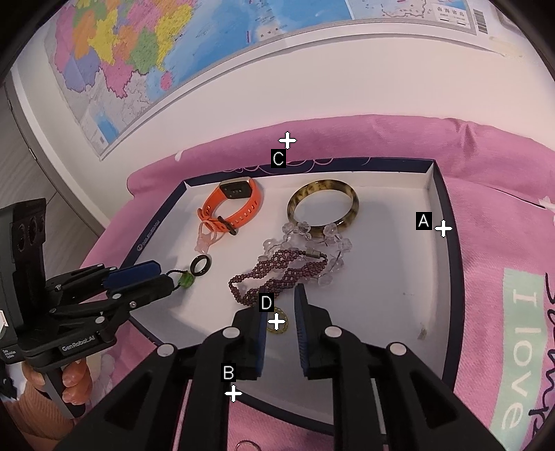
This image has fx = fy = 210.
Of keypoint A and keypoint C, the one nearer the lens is keypoint A.
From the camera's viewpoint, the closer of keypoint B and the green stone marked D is keypoint B.
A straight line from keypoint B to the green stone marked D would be 0.057 m long.
